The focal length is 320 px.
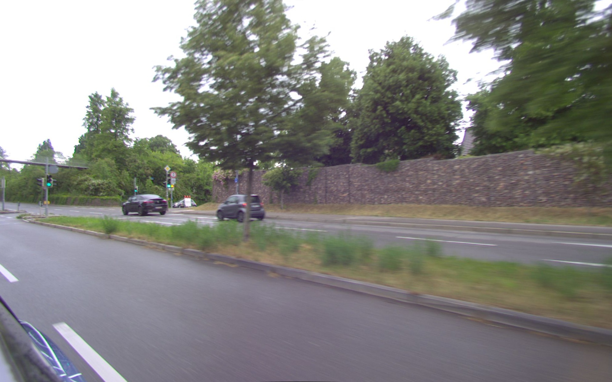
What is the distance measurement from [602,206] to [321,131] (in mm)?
15004

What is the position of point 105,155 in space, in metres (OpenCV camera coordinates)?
(-34.13, -5.82, 55.38)

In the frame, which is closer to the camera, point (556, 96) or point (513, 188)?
point (556, 96)

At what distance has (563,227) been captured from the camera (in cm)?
1234

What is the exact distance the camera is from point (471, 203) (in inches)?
711

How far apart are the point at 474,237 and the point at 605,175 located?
8.85m

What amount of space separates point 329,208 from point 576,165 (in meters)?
14.1

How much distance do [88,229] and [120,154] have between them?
155 ft

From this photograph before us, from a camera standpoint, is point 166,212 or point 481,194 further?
point 166,212

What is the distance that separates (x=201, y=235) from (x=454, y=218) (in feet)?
44.6

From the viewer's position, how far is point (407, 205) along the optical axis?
66.9 feet

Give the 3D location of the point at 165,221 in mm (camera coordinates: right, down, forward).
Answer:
(-8836, 2021, 20773)

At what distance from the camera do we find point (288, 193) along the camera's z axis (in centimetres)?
2517

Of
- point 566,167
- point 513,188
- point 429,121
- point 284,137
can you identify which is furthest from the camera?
point 429,121

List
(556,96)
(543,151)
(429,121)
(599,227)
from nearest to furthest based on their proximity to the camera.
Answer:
1. (556,96)
2. (599,227)
3. (543,151)
4. (429,121)

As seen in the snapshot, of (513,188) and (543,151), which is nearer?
(513,188)

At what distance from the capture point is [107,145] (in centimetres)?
5544

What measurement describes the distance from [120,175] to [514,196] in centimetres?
5737

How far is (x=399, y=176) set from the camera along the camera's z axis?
20.8 metres

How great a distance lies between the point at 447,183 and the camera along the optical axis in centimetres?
1898

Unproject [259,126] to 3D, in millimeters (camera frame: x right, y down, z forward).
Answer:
(-923, -1377, 7062)

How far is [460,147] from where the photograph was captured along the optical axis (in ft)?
75.4

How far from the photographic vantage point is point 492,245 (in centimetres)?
935
